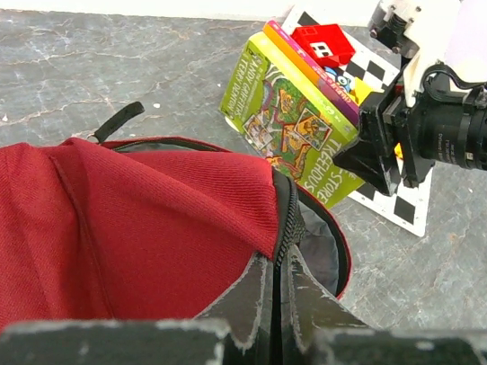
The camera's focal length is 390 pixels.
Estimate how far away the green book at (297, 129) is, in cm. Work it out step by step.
Actual span ≈ 19.8 cm
Edge pixels: (235, 67), (356, 188)
Span in the image = sqrt((356 - 235)^2 + (188 - 67)^2) = 171 px
Depth = focal length * actual span / span in the image = 390 * 19.8 / 171 = 45.2 cm
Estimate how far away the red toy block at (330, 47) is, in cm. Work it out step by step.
Actual span ≈ 9.1 cm
Edge pixels: (310, 26), (347, 64)
Span in the image = sqrt((347 - 310)^2 + (64 - 26)^2) = 53 px
Depth = focal length * actual span / span in the image = 390 * 9.1 / 53 = 67.0 cm
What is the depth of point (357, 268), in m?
0.505
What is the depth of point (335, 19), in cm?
72.6
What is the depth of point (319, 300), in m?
0.089
